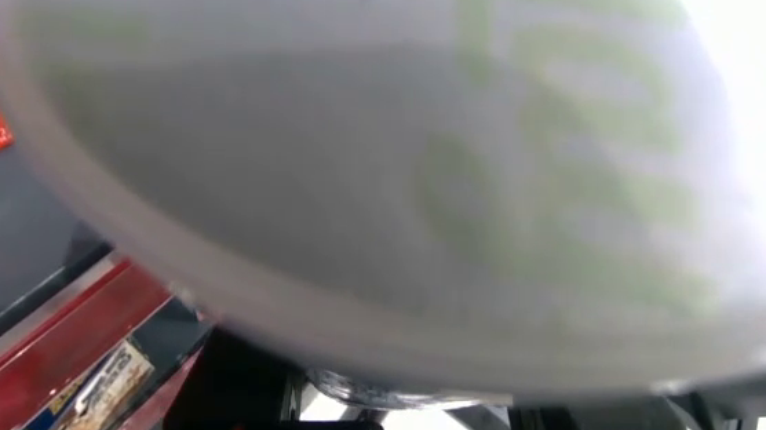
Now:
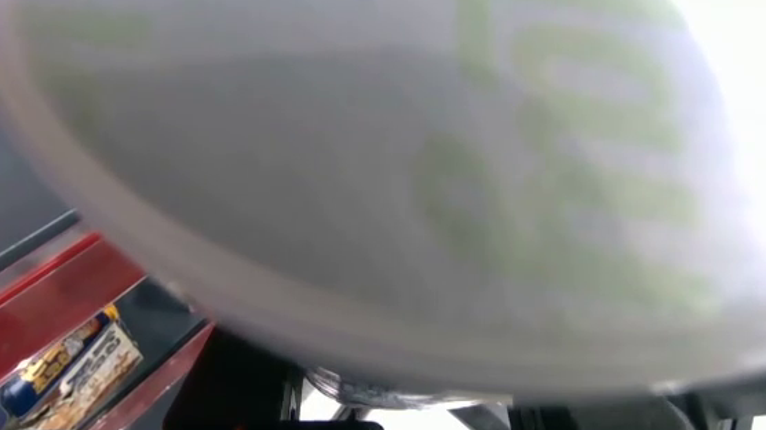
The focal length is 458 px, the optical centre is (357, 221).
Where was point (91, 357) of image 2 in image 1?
[104, 375]
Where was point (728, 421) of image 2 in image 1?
[733, 421]
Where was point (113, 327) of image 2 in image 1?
[124, 344]
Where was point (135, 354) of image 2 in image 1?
[146, 366]
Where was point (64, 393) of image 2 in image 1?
[79, 411]
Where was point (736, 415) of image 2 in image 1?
[741, 415]
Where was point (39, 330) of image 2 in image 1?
[53, 374]
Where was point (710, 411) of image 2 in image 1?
[715, 412]
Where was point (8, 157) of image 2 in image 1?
[14, 207]
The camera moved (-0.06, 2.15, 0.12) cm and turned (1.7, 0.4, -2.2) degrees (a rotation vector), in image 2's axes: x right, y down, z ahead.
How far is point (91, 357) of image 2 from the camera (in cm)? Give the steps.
Same point in image 1: (104, 375)
Lens distortion: small
Corrected for the turn = (104, 375) rotated by (-1.7, -0.4, 2.2) degrees = (91, 381)
Parallax in y = 381 - 357 = 24 px
Pixels from centre = 381 - 221 = 160 px
Depth = (focal length * move down - pixels from centre * move ahead) / parallax = (458 * 2.15 - 160 * 0.12) / 24 = (984.7 - 19.2) / 24 = 965.5 / 24 = 40.2 cm
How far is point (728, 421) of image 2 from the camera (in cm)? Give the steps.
Same point in image 1: (733, 421)
Lens distortion: small
Corrected for the turn = (733, 421) rotated by (-1.7, -0.4, 2.2) degrees = (725, 451)
Parallax in y = 451 - 421 = 30 px
Pixels from centre = 451 - 221 = 230 px
Depth = (focal length * move down - pixels from centre * move ahead) / parallax = (458 * 2.15 - 230 * 0.12) / 30 = (984.7 - 27.6) / 30 = 957.1 / 30 = 31.9 cm
